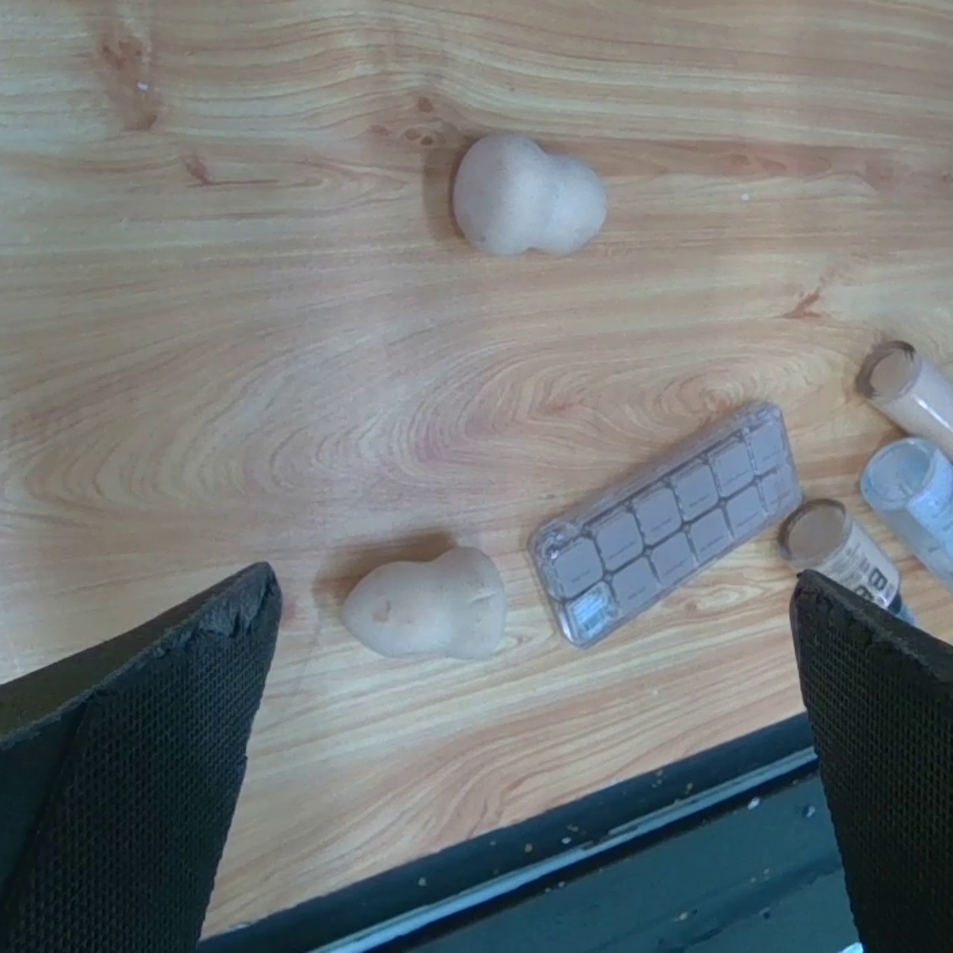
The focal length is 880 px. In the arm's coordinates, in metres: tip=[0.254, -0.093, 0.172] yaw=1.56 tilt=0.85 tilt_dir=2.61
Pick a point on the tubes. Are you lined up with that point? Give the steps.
Tubes: pixel (941, 415)
Where the gripper would land if lowered vertically: (289, 459)
Offset right in the picture ≈ 0.300 m
Offset up in the picture ≈ 0.004 m
Picture right, in the arm's axes = (cos(yaw), sin(yaw)) = (cos(1.56), sin(1.56)) = (0.011, 1.000)
Picture up, in the arm's axes = (-sin(yaw), cos(yaw)) = (-1.000, 0.011)
Move = offset right × picture right + offset up × picture up = 0.300 × (0.011, 1.000) + 0.004 × (-1.000, 0.011) = (-0.001, 0.300) m
Goal = tip + move = (0.254, -0.093) + (-0.001, 0.300) = (0.253, 0.207) m
Distance to move = √((-0.001)² + 0.300²) = 0.300 m
Lined up (within 0.02 m)? 0.300 ≥ 0.02, so no
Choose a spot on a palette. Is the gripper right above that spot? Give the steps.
Palette: pixel (667, 521)
Where the gripper would land if lowered vertically: (289, 459)
Offset right in the picture ≈ 0.151 m
Offset up in the picture ≈ -0.034 m
Picture right, in the arm's axes = (cos(yaw), sin(yaw)) = (cos(1.56), sin(1.56)) = (0.011, 1.000)
Picture up, in the arm's axes = (-sin(yaw), cos(yaw)) = (-1.000, 0.011)
Move = offset right × picture right + offset up × picture up = 0.151 × (0.011, 1.000) + (-0.034) × (-1.000, 0.011) = (0.036, 0.151) m
Goal = tip + move = (0.254, -0.093) + (0.036, 0.151) = (0.290, 0.058) m
Distance to move = √(0.036² + 0.151²) = 0.155 m
Lined up (within 0.02 m)? 0.155 ≥ 0.02, so no
